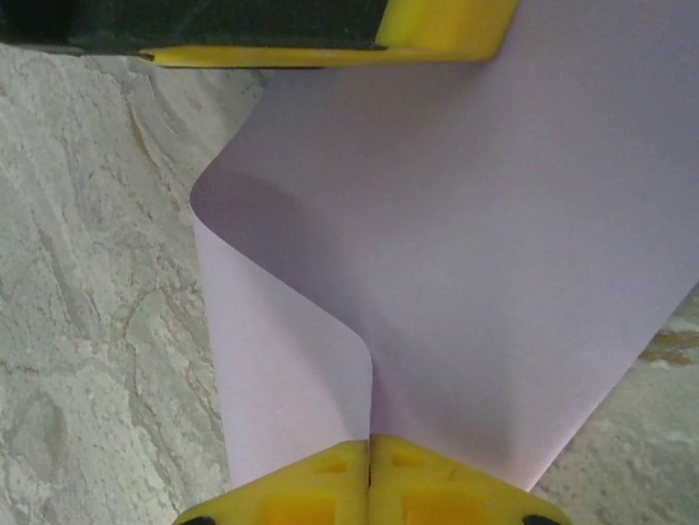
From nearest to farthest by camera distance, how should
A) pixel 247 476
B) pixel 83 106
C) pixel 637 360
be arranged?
pixel 637 360 < pixel 247 476 < pixel 83 106

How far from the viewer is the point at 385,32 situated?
0.213ft

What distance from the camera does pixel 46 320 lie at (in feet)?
0.56

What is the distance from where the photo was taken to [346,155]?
10.9 cm

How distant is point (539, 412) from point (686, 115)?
54mm

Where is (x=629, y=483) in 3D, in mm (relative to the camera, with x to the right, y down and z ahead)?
(47, 37, 80)

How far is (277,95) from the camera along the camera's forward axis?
121mm

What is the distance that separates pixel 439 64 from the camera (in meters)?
0.10

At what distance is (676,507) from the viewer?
0.08 metres

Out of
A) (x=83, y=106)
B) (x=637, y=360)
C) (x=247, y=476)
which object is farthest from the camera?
(x=83, y=106)

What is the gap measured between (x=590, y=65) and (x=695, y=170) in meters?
0.03

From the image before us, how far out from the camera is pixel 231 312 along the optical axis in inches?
4.74

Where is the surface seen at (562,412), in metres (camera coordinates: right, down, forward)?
(0.037, 0.026, 0.084)

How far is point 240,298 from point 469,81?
0.227ft

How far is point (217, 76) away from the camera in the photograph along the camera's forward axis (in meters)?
0.13

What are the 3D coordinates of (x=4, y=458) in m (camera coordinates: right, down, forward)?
(-0.126, 0.072, 0.182)

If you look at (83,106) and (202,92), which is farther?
(83,106)

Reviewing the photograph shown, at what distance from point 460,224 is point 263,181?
0.166ft

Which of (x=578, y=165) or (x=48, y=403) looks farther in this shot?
(x=48, y=403)

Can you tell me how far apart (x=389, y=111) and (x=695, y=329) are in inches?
2.71

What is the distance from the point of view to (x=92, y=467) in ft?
0.51

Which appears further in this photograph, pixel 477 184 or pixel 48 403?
pixel 48 403

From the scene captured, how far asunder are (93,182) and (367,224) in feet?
0.34
